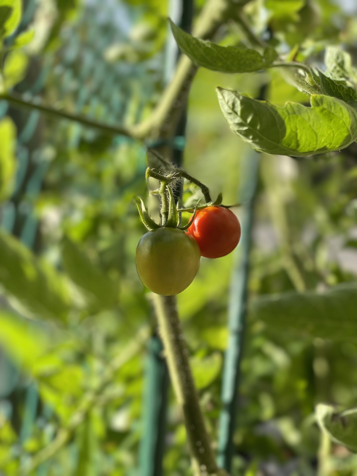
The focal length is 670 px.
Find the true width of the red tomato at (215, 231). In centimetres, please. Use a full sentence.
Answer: The estimated width of the red tomato at (215, 231) is 2.1 centimetres.
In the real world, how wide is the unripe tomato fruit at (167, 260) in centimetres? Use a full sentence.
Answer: The breadth of the unripe tomato fruit at (167, 260) is about 2.5 centimetres.
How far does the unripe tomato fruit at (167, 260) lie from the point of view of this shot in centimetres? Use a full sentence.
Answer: The camera is separated from the unripe tomato fruit at (167, 260) by 24.0 centimetres.
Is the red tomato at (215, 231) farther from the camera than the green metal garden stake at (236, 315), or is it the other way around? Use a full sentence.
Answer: Of the red tomato at (215, 231) and the green metal garden stake at (236, 315), the more distant from the viewpoint is the green metal garden stake.
